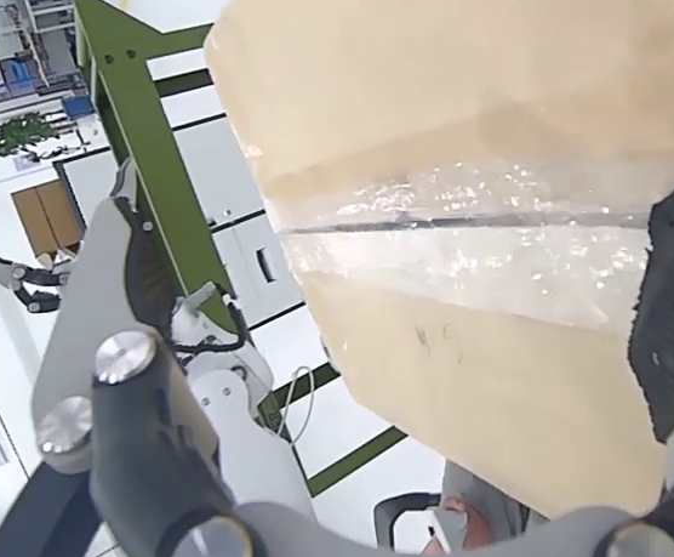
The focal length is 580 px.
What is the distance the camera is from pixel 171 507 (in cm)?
7.3

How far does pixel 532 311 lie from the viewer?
0.547 feet

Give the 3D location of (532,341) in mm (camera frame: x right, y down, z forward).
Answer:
(57, 20, 174)

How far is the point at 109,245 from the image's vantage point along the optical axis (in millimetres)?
114

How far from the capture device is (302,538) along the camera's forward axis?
65mm

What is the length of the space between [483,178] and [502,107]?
2.6 cm

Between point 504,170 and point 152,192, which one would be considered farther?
point 152,192

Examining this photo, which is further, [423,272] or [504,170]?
[423,272]

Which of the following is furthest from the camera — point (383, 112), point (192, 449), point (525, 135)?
point (383, 112)

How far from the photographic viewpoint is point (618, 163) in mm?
111

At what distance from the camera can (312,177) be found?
0.271 m

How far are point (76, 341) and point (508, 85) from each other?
101 mm

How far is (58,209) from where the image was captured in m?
1.874

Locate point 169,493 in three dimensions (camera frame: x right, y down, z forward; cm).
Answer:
(-1.9, 2.4, 7.4)

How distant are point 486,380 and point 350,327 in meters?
0.119

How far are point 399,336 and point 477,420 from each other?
0.172 feet

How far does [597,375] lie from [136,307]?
115mm

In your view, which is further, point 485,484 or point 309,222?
point 485,484

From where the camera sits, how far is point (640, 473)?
155 millimetres

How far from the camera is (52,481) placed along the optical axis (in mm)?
90

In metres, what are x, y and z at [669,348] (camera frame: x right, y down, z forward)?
(0.053, 0.013, 0.089)

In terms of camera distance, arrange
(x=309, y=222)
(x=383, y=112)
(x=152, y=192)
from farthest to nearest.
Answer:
(x=152, y=192)
(x=309, y=222)
(x=383, y=112)

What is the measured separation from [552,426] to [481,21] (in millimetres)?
129
